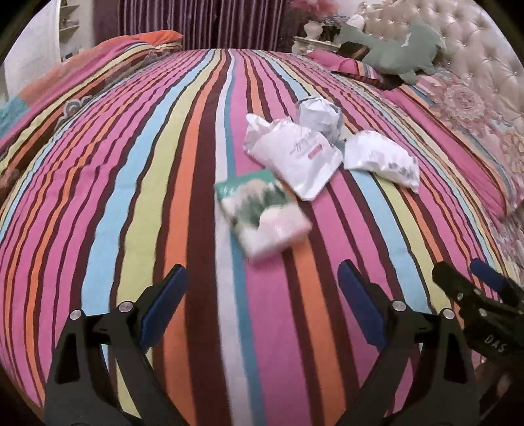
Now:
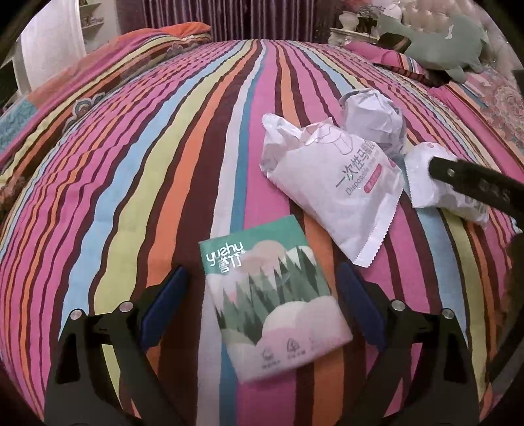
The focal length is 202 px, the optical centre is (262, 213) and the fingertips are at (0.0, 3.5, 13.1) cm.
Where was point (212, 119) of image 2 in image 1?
[201, 119]
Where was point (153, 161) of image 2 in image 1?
[161, 147]
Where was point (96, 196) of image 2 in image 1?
[115, 172]
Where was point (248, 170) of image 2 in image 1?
[234, 151]
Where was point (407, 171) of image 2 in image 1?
[345, 150]
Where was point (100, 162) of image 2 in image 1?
[109, 149]
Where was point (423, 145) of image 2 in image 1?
[361, 133]
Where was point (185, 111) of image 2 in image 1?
[178, 113]
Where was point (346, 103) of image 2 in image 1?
[299, 106]
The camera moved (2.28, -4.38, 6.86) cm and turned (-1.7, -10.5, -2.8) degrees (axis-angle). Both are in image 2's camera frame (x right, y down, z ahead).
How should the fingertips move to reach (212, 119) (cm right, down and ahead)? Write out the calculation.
In image 1: (201, 119)
Lens distortion: too large to triangulate
Depth by eye ≈ 20.1 cm
Right of the camera ≈ -5.5 cm
Down from the camera ≈ -10.3 cm
Offset = (right, down, depth) − fingertips = (-5.5, -10.3, 20.1) − (0.0, 3.5, 13.1) = (-5.5, -13.8, 7.0) cm
Between the fingers? no
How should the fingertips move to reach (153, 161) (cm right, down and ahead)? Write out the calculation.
In image 1: (161, 147)
Lens distortion: large, but it has little effect on this depth
Without the rotation = (161, 147) rotated by (1.7, 10.5, 2.8) degrees = (206, 141)
Shift in x = 206 − 153 = 53 px
Pixels from centre = 206 − 262 = -56 px
Depth = (focal length × move right − pixels from centre × move ahead) / shift = (202 × 2.28 − (-56) × 6.86) / 53 = (460.56 − (-384.16)) / 53 = 844.72 / 53 = 15.9 cm
Right of the camera ≈ -9.8 cm
Down from the camera ≈ -4.7 cm
Offset = (right, down, depth) − fingertips = (-9.8, -4.7, 15.9) − (0.0, 3.5, 13.1) = (-9.8, -8.2, 2.8) cm
Between the fingers? no
